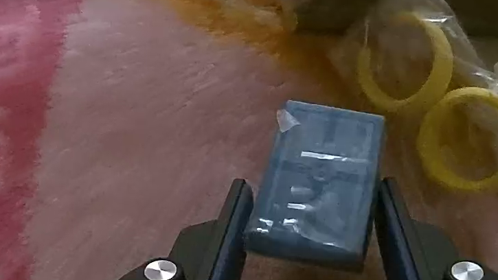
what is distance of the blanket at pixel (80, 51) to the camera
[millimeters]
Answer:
160mm.
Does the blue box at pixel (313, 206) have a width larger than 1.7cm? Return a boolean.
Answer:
True
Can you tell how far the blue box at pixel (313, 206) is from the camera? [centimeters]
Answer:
10.0cm.
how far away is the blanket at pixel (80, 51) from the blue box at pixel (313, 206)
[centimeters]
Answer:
12.3cm.
